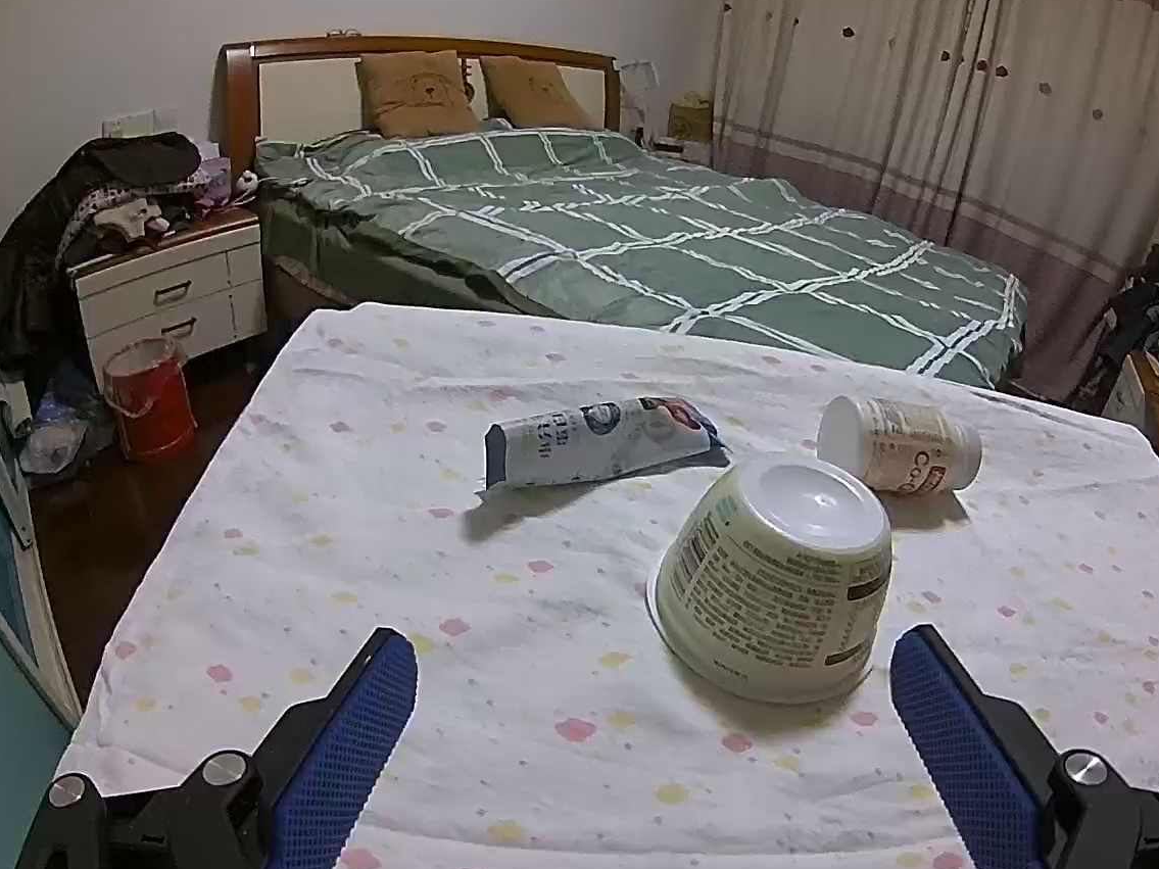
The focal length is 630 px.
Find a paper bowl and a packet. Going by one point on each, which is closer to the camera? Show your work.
Paper bowl: at (767, 591), depth ≈ 18.6 cm
Packet: at (609, 439), depth ≈ 27.0 cm
Depths: 18.6 < 27.0
Answer: paper bowl
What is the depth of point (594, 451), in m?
0.27
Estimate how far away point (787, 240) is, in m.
1.55
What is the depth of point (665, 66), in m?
2.89
